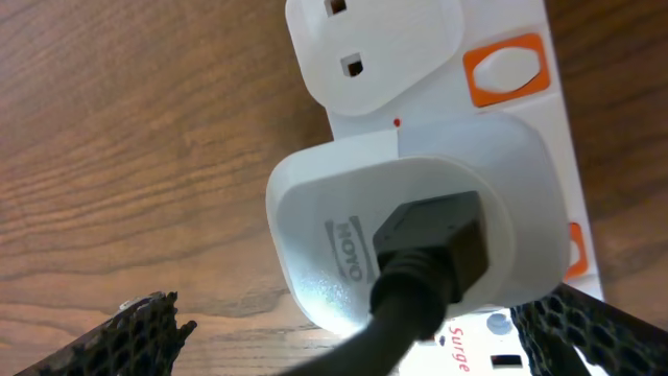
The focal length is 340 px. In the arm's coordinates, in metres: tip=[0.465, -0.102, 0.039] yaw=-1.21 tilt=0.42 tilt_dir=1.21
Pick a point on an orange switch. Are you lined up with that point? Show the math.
Orange switch: at (505, 68)
Where the gripper would land: (330, 310)
Offset right in the image ≈ 0.042 m
Offset up in the image ≈ 0.066 m
Image right, in the arm's axes = (cos(yaw), sin(yaw)) = (cos(-1.21), sin(-1.21)) = (0.353, -0.936)
Image up, in the arm's axes = (-sin(yaw), cos(yaw)) = (0.936, 0.353)
Move = offset right × image right + offset up × image up = 0.042 × (0.353, -0.936) + 0.066 × (0.936, 0.353) = (0.077, -0.016) m
Target = tip + move = (0.465, -0.102) + (0.077, -0.016) = (0.542, -0.118) m
Length of the move = √(0.077² + (-0.016)²) = 0.079 m
Lined up (within 0.02 m)? 0.079 ≥ 0.02, so no
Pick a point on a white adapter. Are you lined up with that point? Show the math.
White adapter: at (321, 221)
Where the gripper would land: (330, 310)
Offset right in the image ≈ 0.002 m
Offset up in the image ≈ 0.028 m
Image right, in the arm's axes = (cos(yaw), sin(yaw)) = (cos(-1.21), sin(-1.21)) = (0.353, -0.936)
Image up, in the arm's axes = (-sin(yaw), cos(yaw)) = (0.936, 0.353)
Move = offset right × image right + offset up × image up = 0.002 × (0.353, -0.936) + 0.028 × (0.936, 0.353) = (0.027, 0.008) m
Target = tip + move = (0.465, -0.102) + (0.027, 0.008) = (0.492, -0.094) m
Length of the move = √(0.027² + 0.008²) = 0.028 m
Lined up (within 0.02 m)? 0.028 ≥ 0.02, so no
